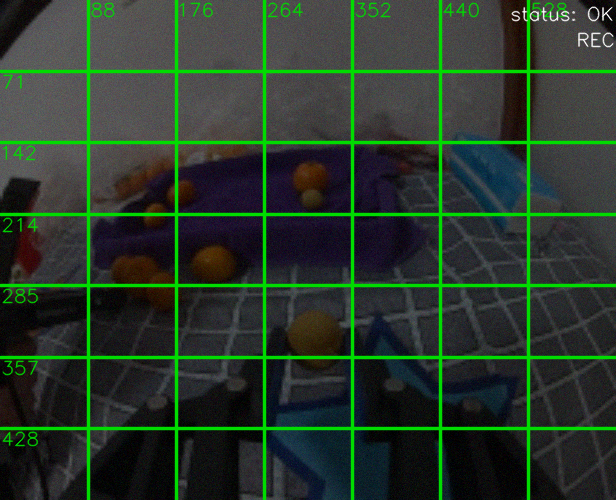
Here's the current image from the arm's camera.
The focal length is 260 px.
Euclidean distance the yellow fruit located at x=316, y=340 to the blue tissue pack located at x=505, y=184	10 inches
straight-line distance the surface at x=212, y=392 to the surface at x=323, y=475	3 inches
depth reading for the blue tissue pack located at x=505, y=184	8 inches
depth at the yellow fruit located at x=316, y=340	4 inches
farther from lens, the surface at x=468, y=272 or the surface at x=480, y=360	The surface at x=468, y=272
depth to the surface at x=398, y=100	17 inches
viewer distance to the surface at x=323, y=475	4 inches
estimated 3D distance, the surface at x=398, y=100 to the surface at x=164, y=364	21 inches
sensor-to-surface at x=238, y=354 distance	6 inches
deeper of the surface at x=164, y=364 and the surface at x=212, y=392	The surface at x=164, y=364
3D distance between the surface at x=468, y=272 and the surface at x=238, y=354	7 inches
